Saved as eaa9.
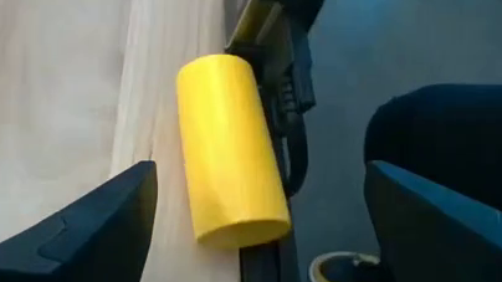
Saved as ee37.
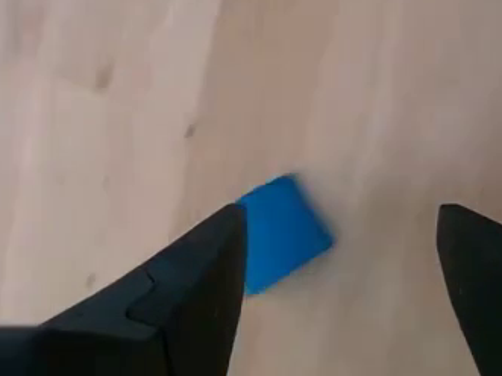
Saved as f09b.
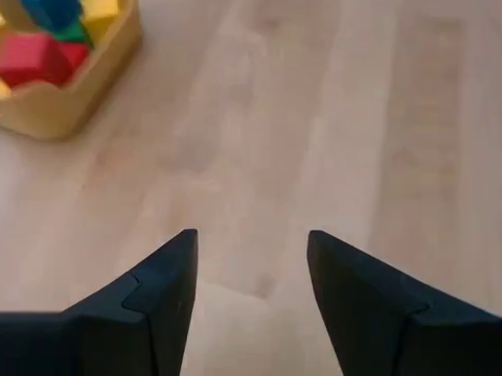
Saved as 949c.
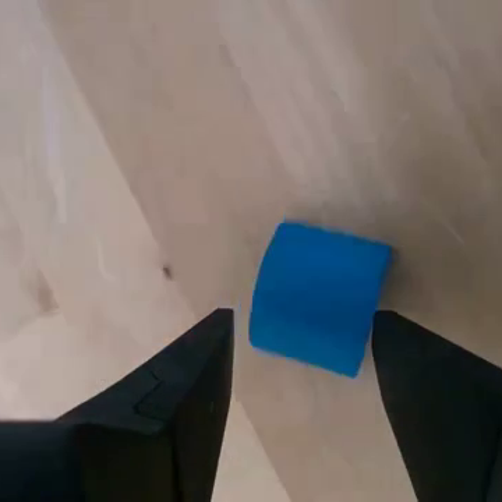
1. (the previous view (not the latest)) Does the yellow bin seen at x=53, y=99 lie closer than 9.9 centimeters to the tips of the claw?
No
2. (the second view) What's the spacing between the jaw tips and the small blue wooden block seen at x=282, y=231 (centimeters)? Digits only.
5.4
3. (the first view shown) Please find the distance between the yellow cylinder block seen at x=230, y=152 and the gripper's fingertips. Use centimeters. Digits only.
1.6
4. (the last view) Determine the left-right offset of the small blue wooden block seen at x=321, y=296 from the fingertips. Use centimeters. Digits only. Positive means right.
+0.3
